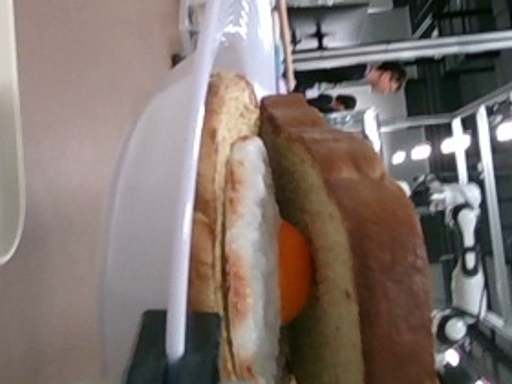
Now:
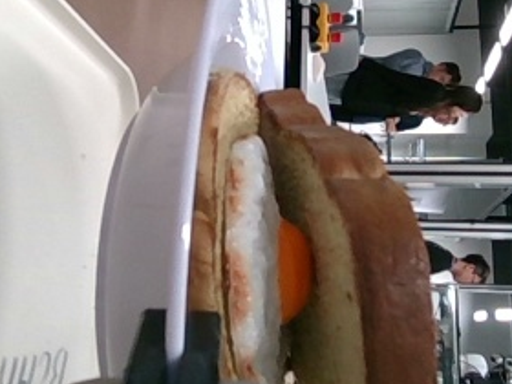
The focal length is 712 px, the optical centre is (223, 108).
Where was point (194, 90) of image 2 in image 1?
moved
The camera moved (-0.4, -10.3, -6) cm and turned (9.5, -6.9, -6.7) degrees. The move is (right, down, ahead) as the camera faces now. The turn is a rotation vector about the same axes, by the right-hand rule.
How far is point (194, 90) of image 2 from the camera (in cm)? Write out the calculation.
Match in image 1: it moved, so can't triangulate
Depth by eye ≈ 16.5 cm
